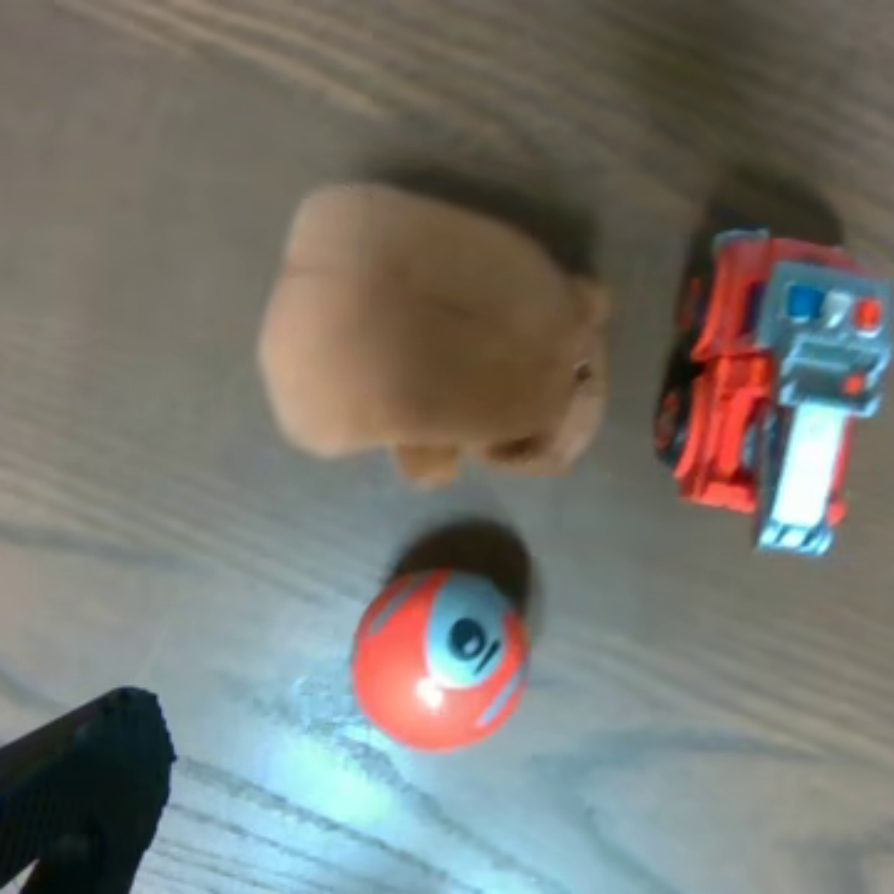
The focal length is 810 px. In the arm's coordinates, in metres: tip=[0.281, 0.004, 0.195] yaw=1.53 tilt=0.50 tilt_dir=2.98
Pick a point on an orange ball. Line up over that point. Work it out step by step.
Orange ball: at (440, 634)
Going straight down, the gripper lands at: (496, 559)
Error right in the picture ≈ -0.017 m
Error up in the picture ≈ -0.017 m
Picture right, in the arm's axes = (cos(yaw), sin(yaw)) = (cos(1.53), sin(1.53)) = (0.041, 0.999)
Picture up, in the arm's axes = (-sin(yaw), cos(yaw)) = (-0.999, 0.041)
Move = error right · picture right + error up · picture up = -0.017 · (0.041, 0.999) + (-0.017) · (-0.999, 0.041) = (0.016, -0.018) m
Goal = tip + move = (0.281, 0.004) + (0.016, -0.018) = (0.297, -0.014) m
Length of the move = √(0.016² + (-0.018)²) = 0.024 m
Lined up before the move (within 0.02 m)? 0.024 ≥ 0.02, so no
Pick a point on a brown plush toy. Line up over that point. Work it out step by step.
Brown plush toy: at (435, 358)
Going straight down, the gripper lands at: (496, 559)
Error right in the picture ≈ -0.019 m
Error up in the picture ≈ 0.062 m
Picture right, in the arm's axes = (cos(yaw), sin(yaw)) = (cos(1.53), sin(1.53)) = (0.041, 0.999)
Picture up, in the arm's axes = (-sin(yaw), cos(yaw)) = (-0.999, 0.041)
Move = error right · picture right + error up · picture up = -0.019 · (0.041, 0.999) + 0.062 · (-0.999, 0.041) = (-0.063, -0.016) m
Goal = tip + move = (0.281, 0.004) + (-0.063, -0.016) = (0.218, -0.012) m
Length of the move = √((-0.063)² + (-0.016)²) = 0.065 m
Lined up before the move (within 0.02 m)? 0.065 ≥ 0.02, so no
